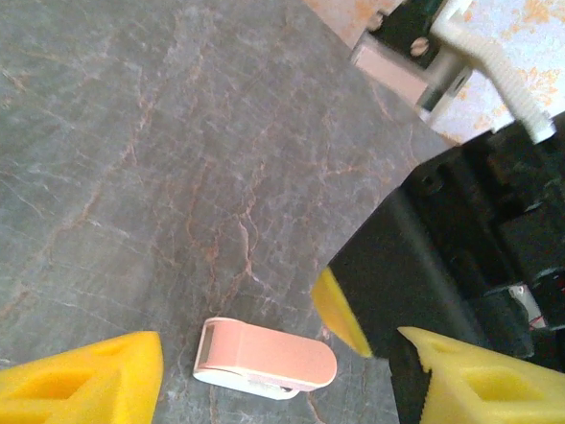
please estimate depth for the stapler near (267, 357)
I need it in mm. 177
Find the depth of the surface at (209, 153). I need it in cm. 25.9
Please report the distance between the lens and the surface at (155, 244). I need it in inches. 8.2
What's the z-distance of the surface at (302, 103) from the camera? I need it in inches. 13.7
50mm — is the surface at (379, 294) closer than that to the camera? no
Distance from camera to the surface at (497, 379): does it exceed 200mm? no
